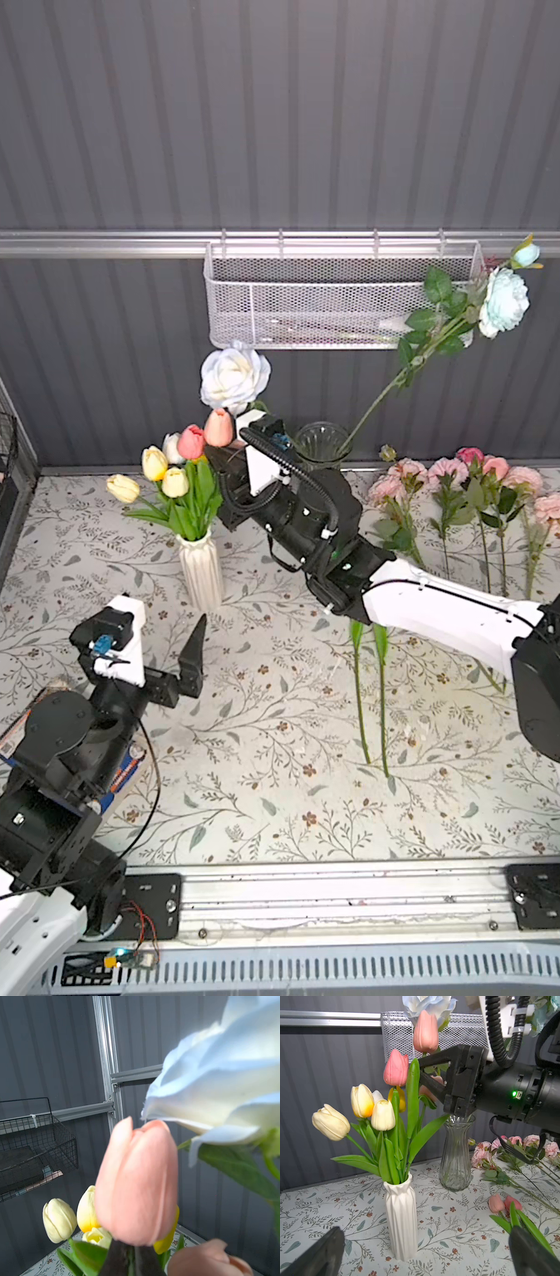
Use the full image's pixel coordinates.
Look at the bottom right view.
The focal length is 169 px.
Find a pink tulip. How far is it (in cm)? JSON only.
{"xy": [425, 1032], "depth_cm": 21.6}
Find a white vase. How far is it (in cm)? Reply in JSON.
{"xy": [401, 1218], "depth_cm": 30.4}
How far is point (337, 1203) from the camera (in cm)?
50.1
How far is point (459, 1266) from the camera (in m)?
0.341
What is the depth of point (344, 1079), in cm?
51.7
